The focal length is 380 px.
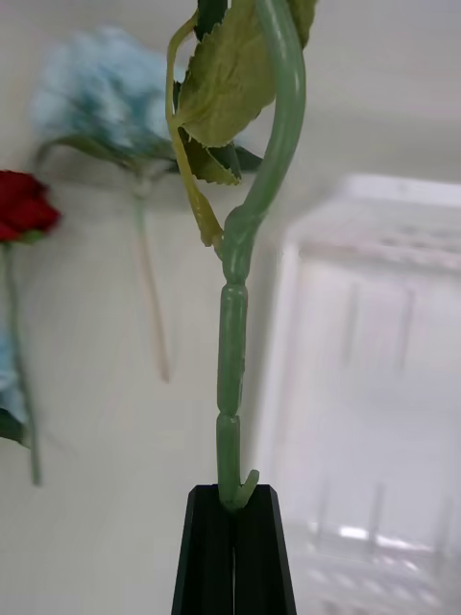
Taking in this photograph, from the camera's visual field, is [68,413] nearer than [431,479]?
No

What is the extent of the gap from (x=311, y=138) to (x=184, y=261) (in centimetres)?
16.5

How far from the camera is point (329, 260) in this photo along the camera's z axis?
34.8cm

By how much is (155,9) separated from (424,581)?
59.5 centimetres

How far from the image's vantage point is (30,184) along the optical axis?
1.079ft

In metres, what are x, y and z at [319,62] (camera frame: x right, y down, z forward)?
(0.087, -0.229, 0.348)

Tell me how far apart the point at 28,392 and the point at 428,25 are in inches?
20.30

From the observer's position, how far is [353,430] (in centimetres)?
34.4

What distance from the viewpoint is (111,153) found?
0.366 metres

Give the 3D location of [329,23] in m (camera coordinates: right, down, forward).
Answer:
(0.097, -0.265, 0.347)

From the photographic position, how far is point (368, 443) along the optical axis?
0.342m

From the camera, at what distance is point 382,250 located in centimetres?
34.2

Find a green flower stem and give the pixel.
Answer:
(231, 365)

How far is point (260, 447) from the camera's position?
14.07 inches

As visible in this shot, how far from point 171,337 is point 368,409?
0.195 m

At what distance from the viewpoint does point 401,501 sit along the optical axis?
0.339 meters
